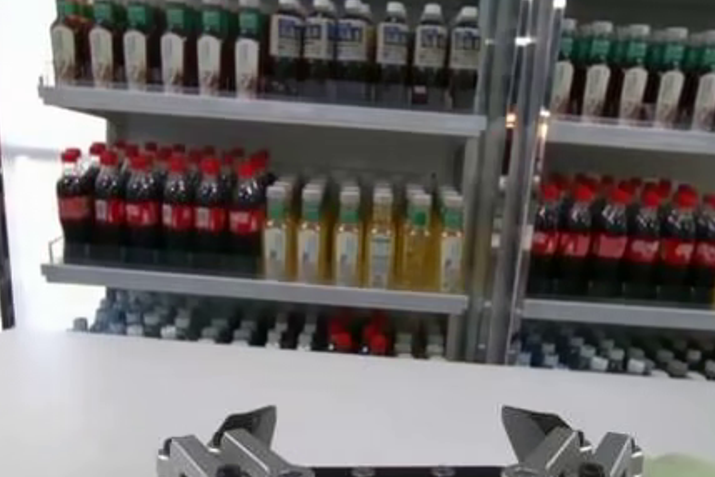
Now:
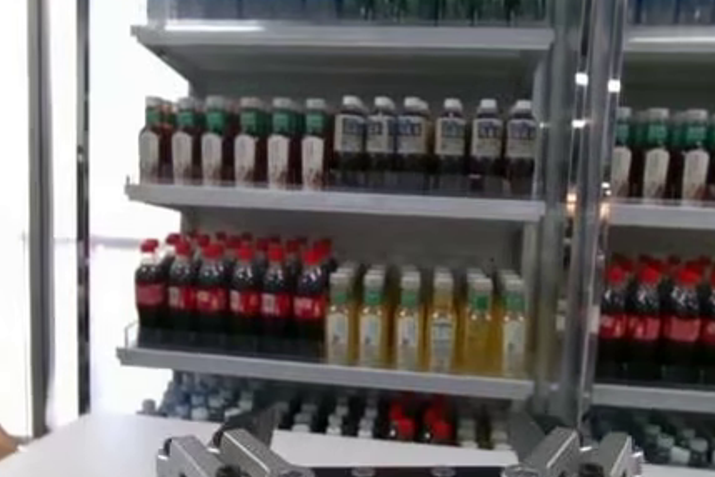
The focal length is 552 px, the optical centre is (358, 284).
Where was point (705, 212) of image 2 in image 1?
[640, 132]
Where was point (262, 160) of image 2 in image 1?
[192, 63]
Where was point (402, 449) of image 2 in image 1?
[340, 362]
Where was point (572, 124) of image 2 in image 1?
[516, 40]
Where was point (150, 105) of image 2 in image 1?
out of view
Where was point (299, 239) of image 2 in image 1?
[234, 150]
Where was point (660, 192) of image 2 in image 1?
[599, 110]
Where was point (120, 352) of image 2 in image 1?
[46, 269]
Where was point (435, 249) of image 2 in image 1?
[376, 163]
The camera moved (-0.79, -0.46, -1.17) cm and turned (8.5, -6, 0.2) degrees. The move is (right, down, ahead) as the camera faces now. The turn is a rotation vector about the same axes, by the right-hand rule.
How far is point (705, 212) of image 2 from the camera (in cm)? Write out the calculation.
In image 1: (640, 132)
Lens distortion: small
Corrected for the turn = (640, 132) rotated by (-8.5, 6, -0.2) degrees = (707, 210)
Shift in x = 707 - 705 = 2 px, too small to triangulate
Depth by eye ≈ 105.7 cm
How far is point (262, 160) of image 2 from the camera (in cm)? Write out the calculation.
In image 1: (192, 63)
Lens distortion: small
Corrected for the turn = (192, 63) rotated by (-8.5, 6, -0.2) degrees = (259, 158)
Shift in x = 259 - 262 = -3 px, too small to triangulate
Depth by eye ≈ 119.8 cm
